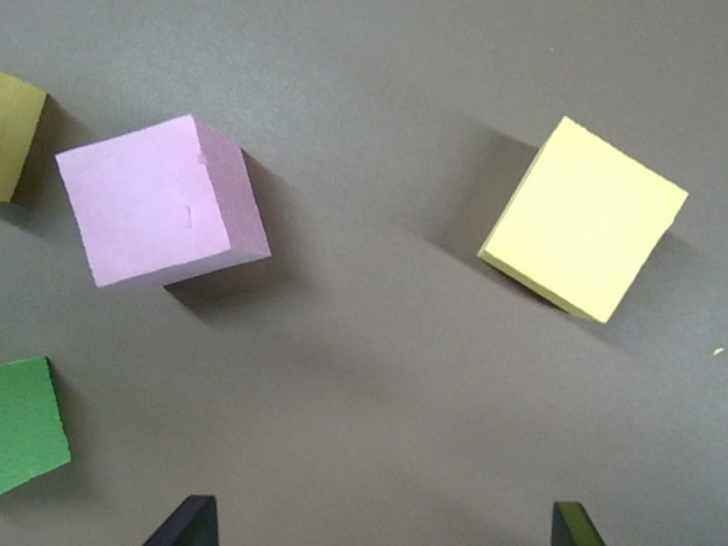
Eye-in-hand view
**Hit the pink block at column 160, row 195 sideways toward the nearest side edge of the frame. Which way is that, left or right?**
left

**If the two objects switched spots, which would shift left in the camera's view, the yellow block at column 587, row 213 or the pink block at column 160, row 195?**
the yellow block

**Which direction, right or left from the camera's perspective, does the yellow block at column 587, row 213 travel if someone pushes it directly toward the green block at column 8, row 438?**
left

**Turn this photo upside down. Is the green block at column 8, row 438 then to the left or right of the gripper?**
right

